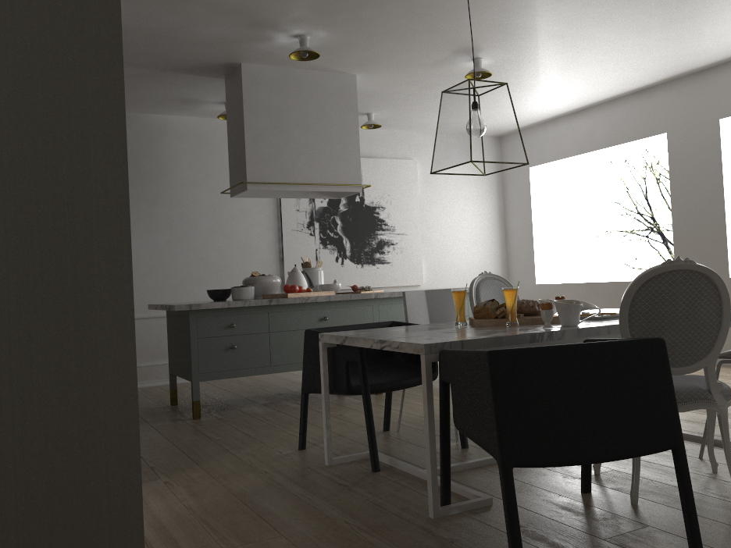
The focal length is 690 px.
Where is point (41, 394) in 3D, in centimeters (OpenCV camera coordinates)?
(-32, 12, 68)

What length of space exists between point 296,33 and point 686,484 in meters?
3.41

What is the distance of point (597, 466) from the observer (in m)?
2.72

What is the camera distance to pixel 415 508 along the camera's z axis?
7.95 ft

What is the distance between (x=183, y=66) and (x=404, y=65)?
1.58 m

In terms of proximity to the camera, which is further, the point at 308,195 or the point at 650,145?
the point at 650,145

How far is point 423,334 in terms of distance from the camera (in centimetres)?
272

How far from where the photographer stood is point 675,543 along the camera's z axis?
2.00 meters

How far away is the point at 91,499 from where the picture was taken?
702 mm

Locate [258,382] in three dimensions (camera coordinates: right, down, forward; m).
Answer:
(-0.91, 0.92, 5.89)

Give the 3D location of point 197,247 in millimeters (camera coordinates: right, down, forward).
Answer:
(-1512, -242, 6212)

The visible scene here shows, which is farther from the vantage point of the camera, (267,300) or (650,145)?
(650,145)

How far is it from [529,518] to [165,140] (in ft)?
16.1

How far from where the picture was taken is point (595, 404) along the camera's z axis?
196 centimetres

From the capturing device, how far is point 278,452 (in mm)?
3348

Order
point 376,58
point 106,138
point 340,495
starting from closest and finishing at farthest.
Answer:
1. point 106,138
2. point 340,495
3. point 376,58

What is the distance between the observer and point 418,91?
19.0 ft

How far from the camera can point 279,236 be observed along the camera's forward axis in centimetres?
659

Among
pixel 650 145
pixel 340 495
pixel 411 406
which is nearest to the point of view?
pixel 340 495

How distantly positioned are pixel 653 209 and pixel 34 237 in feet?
21.8

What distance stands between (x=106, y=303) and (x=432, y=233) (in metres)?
6.76

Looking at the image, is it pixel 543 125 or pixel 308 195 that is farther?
pixel 543 125

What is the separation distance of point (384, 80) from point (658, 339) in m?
3.85
